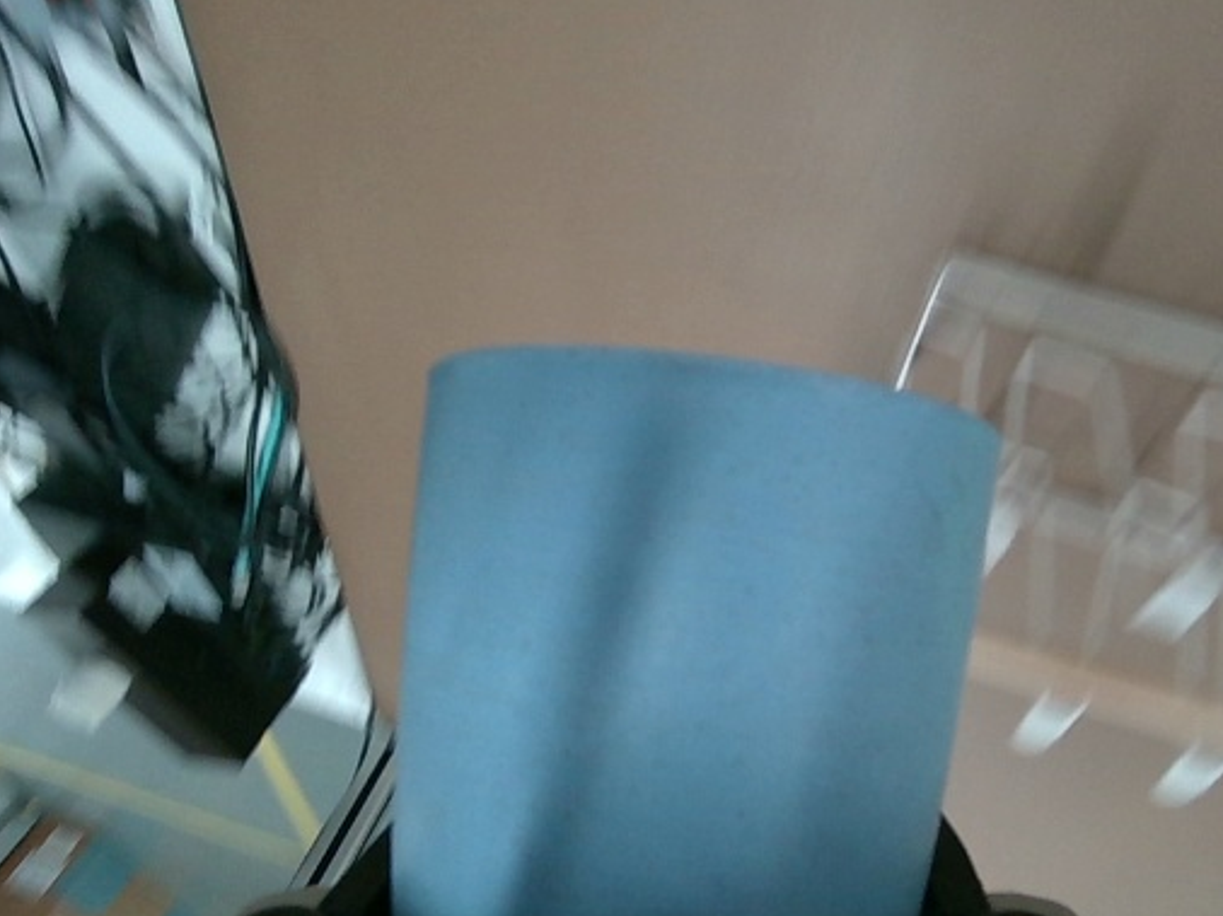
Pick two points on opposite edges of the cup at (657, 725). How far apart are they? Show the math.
Actual span ≈ 6.6 cm
Endpoints: (402, 701), (951, 754)
Span in pixels = √((951 - 402)² + (754 - 701)²) = 552 px
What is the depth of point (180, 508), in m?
0.731
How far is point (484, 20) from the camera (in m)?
0.435
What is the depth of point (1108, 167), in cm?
40.5
